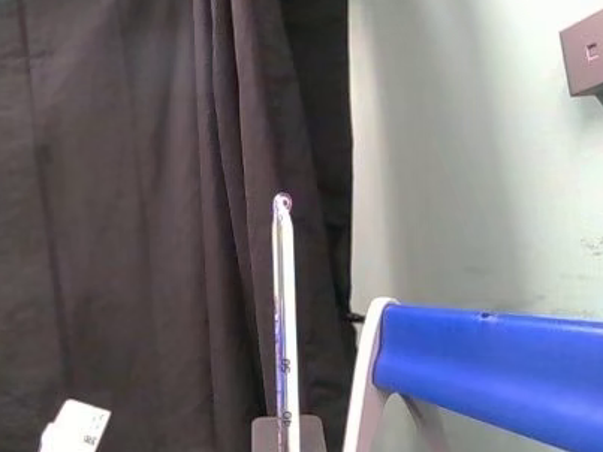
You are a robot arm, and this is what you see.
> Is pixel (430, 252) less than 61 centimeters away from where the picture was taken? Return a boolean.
false
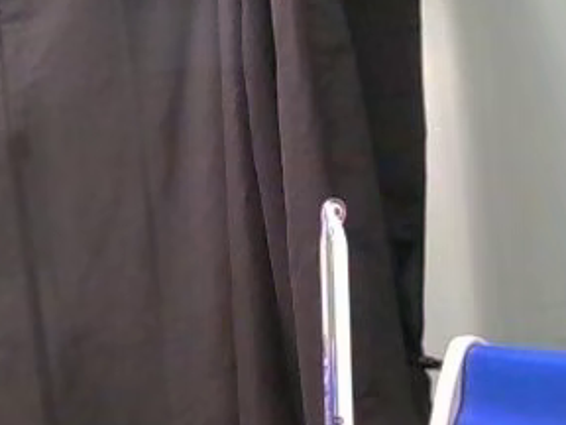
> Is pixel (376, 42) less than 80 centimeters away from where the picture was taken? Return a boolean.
false
